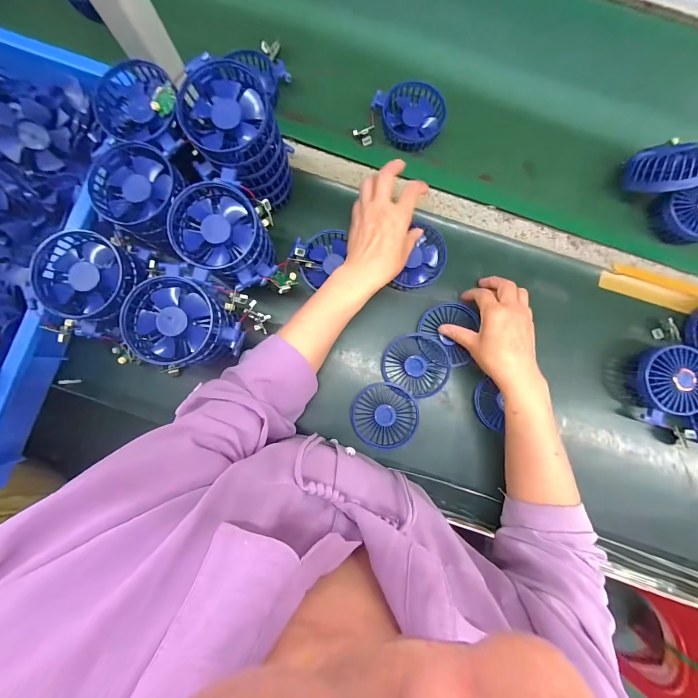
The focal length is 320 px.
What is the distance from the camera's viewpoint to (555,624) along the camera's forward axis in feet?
0.755

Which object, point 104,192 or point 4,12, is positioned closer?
point 104,192

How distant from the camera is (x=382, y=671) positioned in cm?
21.1

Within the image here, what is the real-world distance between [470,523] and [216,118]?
1.821 feet

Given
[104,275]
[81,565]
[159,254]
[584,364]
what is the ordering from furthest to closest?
1. [584,364]
2. [159,254]
3. [104,275]
4. [81,565]

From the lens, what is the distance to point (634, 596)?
3.483 feet

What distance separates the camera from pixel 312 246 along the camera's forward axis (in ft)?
1.443

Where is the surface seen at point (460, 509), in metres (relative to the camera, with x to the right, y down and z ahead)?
(0.151, 0.217, 0.431)

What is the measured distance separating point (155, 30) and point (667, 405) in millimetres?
737

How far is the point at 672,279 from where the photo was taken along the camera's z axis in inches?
17.32

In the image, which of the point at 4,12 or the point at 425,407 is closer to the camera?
the point at 425,407

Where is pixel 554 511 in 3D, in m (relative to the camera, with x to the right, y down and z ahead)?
(0.222, 0.175, 0.344)

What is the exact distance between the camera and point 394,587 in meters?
0.195

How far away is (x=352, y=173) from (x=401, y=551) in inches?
18.21

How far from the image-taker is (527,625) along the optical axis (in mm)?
239

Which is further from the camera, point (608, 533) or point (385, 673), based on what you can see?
point (608, 533)

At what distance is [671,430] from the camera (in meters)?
0.427

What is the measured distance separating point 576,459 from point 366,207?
0.441 m

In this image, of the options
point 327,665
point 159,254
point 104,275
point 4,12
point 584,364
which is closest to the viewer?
point 327,665

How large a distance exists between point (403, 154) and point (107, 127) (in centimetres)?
36.8

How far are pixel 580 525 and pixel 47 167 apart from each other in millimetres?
754

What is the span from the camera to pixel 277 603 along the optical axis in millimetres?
151

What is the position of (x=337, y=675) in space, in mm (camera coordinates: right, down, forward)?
(-7, 208, 203)
